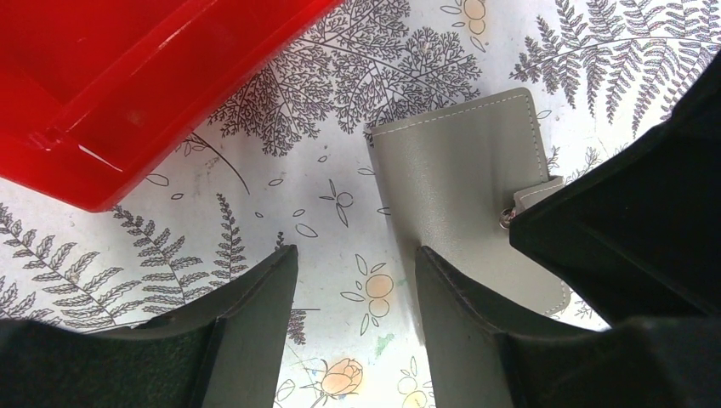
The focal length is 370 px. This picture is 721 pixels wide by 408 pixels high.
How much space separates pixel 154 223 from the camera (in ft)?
0.450

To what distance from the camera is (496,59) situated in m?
0.169

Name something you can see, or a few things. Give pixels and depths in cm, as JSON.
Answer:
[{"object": "red bin", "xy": [128, 86], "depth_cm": 9.5}]

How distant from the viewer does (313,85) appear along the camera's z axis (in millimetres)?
148

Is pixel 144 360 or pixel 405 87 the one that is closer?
pixel 144 360

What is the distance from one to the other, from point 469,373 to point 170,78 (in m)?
0.107

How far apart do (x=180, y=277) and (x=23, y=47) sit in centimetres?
9.3

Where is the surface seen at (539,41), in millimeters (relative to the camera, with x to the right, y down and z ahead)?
(85, -80, 174)

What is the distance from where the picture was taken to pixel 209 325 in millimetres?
71

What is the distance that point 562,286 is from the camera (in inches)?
7.10

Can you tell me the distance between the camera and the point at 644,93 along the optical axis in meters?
0.194

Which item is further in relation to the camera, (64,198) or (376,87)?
(376,87)

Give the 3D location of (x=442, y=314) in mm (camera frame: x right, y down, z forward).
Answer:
(23, 30, 104)

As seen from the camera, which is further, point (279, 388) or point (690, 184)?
point (279, 388)

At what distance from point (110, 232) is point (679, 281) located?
0.173 m

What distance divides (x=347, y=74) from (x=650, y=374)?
0.141 metres

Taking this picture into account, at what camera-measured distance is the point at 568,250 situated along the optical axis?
4.64 inches

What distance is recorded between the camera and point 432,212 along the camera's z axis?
15.4 cm
